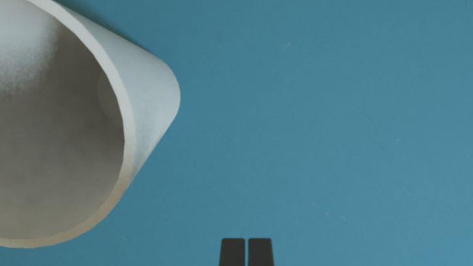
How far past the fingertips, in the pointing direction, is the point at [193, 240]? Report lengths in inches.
around 3.7 inches
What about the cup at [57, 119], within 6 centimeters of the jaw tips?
no
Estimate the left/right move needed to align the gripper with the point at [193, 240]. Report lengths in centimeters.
3.9 centimeters left
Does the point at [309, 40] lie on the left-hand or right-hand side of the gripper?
right
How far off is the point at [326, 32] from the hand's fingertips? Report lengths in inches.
around 5.6 inches
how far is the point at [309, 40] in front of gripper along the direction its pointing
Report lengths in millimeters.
around 117 millimeters
